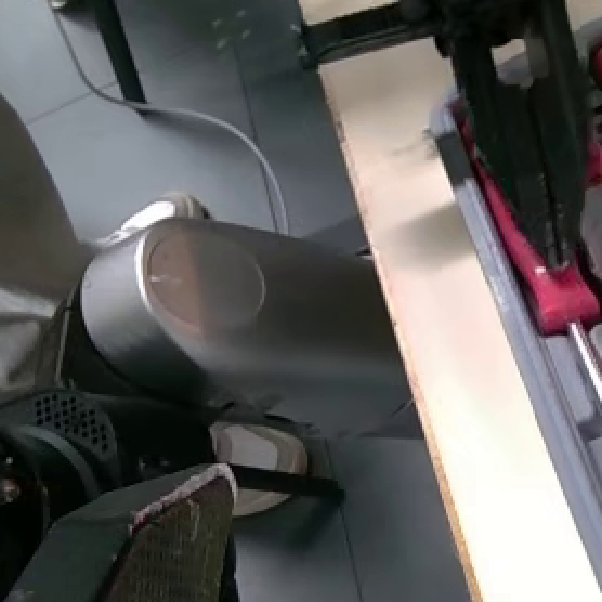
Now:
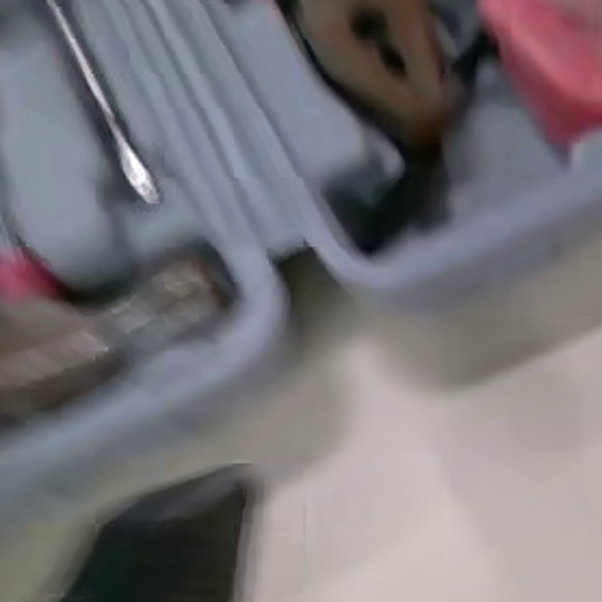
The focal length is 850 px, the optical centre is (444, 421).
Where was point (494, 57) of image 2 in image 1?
out of view
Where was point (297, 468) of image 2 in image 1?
out of view
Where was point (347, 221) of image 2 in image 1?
out of view
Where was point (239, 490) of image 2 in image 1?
on the gripper
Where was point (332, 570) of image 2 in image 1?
out of view
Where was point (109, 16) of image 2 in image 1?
out of view
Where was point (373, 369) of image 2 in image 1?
out of view
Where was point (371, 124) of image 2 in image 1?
out of view
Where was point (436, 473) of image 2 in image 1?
out of view
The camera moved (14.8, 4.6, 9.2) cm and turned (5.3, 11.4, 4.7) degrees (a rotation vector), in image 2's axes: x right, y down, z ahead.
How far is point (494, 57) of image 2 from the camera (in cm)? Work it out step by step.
Match in image 1: out of view, so can't triangulate
Estimated depth ~ 17.6 cm
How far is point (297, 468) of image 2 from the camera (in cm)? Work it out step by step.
Match in image 1: out of view, so can't triangulate
Estimated depth ~ 16.0 cm
